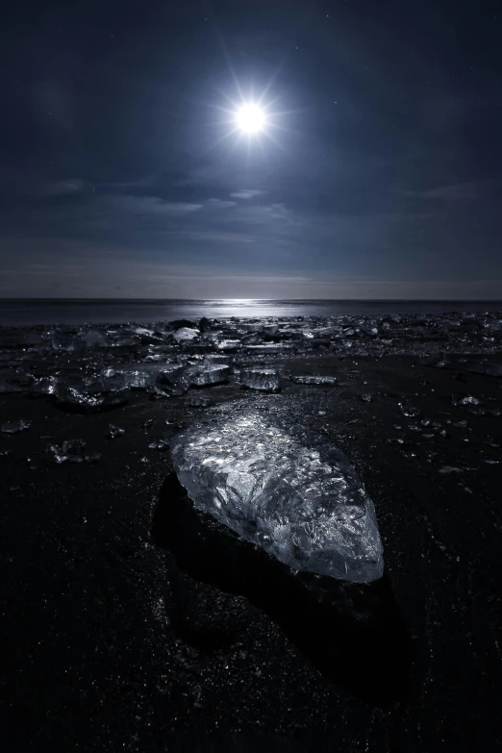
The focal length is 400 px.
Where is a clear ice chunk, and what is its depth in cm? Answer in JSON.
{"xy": [283, 493], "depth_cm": 68.2}
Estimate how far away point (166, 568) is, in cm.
63.4
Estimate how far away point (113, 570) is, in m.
0.633
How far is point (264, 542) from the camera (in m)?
0.658
